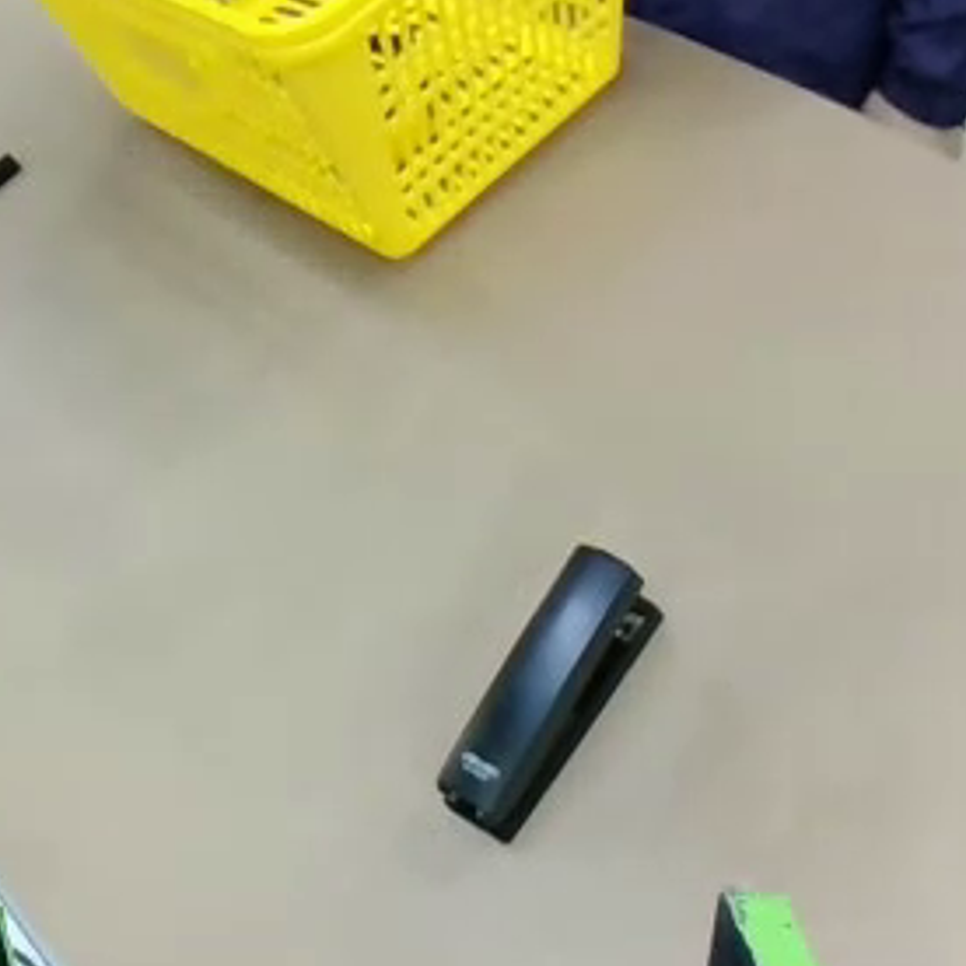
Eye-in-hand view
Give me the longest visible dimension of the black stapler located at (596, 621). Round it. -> My estimate is 11 cm.
